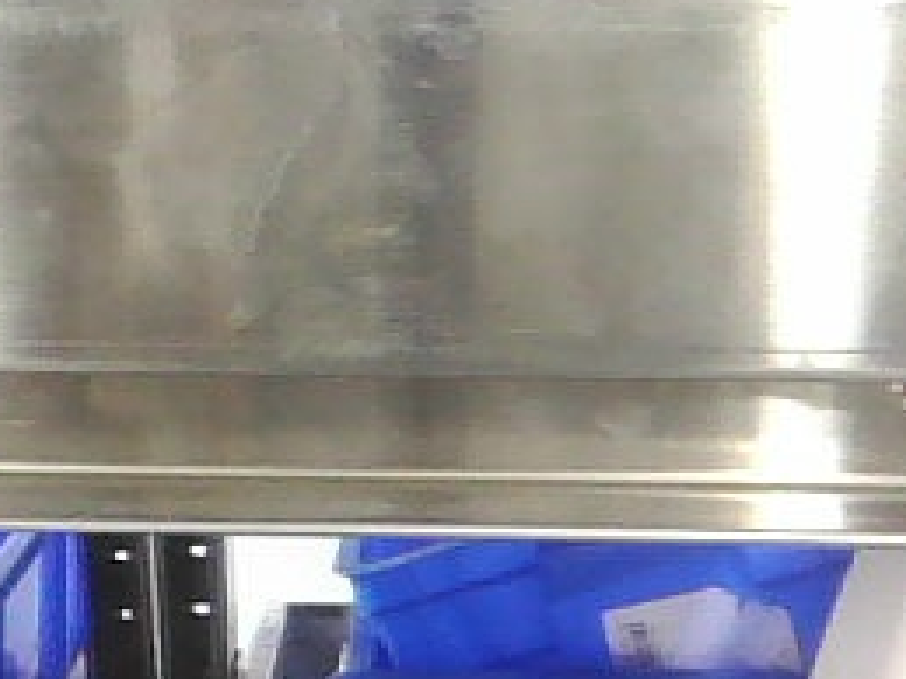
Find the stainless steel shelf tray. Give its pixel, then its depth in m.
(879, 257), 0.293 m
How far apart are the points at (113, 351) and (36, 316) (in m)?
0.015
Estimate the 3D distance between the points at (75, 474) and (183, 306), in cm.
5.6
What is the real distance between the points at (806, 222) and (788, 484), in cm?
6.3
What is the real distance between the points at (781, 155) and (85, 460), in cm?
14.6
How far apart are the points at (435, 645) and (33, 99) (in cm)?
69.8
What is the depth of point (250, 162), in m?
0.296
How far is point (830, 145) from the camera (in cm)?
28.8
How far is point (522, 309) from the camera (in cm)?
29.9
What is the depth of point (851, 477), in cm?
33.2
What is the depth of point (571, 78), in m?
0.289
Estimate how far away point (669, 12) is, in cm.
28.4
